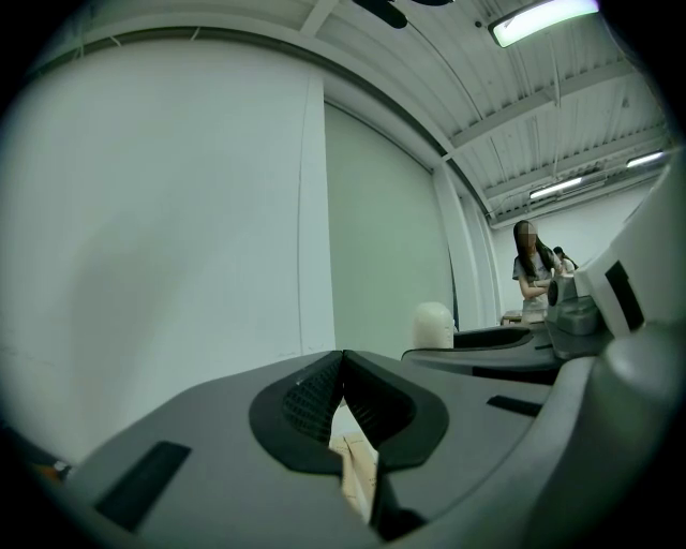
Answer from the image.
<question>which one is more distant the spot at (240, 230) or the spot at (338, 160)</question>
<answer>the spot at (338, 160)</answer>
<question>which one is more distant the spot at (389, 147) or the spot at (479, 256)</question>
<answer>the spot at (479, 256)</answer>
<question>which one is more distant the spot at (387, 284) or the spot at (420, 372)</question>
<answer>the spot at (387, 284)</answer>
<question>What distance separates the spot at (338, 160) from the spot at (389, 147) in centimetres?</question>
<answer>82.9 cm</answer>
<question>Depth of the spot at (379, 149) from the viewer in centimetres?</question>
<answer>115.5 cm</answer>
